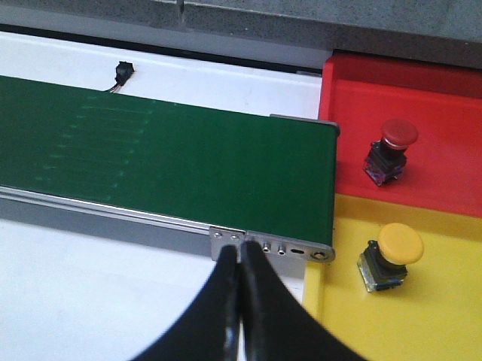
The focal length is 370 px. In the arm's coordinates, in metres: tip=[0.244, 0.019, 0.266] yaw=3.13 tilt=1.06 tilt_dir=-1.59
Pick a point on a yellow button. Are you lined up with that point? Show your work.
Yellow button: pixel (401, 244)
Spot straight below the gripper: below the picture
Gap right in the picture: about 0.135 m
Gap up in the picture: about 0.107 m
Picture right, in the arm's axes = (cos(yaw), sin(yaw)) = (cos(3.13), sin(3.13)) = (-1.000, 0.012)
Picture up, in the arm's axes = (-sin(yaw), cos(yaw)) = (-0.012, -1.000)
Move = gap right * picture right + gap up * picture up = 0.135 * (-1.000, 0.012) + 0.107 * (-0.012, -1.000) = (-0.136, -0.105) m
Goal = tip + move = (0.244, 0.019) + (-0.136, -0.105) = (0.108, -0.086) m
Length of the move = sqrt((-0.136)^2 + (-0.105)^2) = 0.172 m
Lined up (within 0.02 m)? 0.172 >= 0.02, so no
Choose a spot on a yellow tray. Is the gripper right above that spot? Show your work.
Yellow tray: pixel (427, 319)
Spot straight below the gripper: below the picture
Gap right in the picture: about 0.174 m
Gap up in the picture: about 0.070 m
Picture right, in the arm's axes = (cos(yaw), sin(yaw)) = (cos(3.13), sin(3.13)) = (-1.000, 0.012)
Picture up, in the arm's axes = (-sin(yaw), cos(yaw)) = (-0.012, -1.000)
Move = gap right * picture right + gap up * picture up = 0.174 * (-1.000, 0.012) + 0.070 * (-0.012, -1.000) = (-0.175, -0.068) m
Goal = tip + move = (0.244, 0.019) + (-0.175, -0.068) = (0.069, -0.049) m
Length of the move = sqrt((-0.175)^2 + (-0.068)^2) = 0.188 m
Lined up (within 0.02 m)? 0.188 >= 0.02, so no
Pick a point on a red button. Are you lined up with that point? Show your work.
Red button: pixel (399, 131)
Spot straight below the gripper: below the picture
Gap right in the picture: about 0.167 m
Gap up in the picture: about 0.235 m
Picture right, in the arm's axes = (cos(yaw), sin(yaw)) = (cos(3.13), sin(3.13)) = (-1.000, 0.012)
Picture up, in the arm's axes = (-sin(yaw), cos(yaw)) = (-0.012, -1.000)
Move = gap right * picture right + gap up * picture up = 0.167 * (-1.000, 0.012) + 0.235 * (-0.012, -1.000) = (-0.170, -0.233) m
Goal = tip + move = (0.244, 0.019) + (-0.170, -0.233) = (0.074, -0.214) m
Length of the move = sqrt((-0.170)^2 + (-0.233)^2) = 0.288 m
Lined up (within 0.02 m)? 0.288 >= 0.02, so no
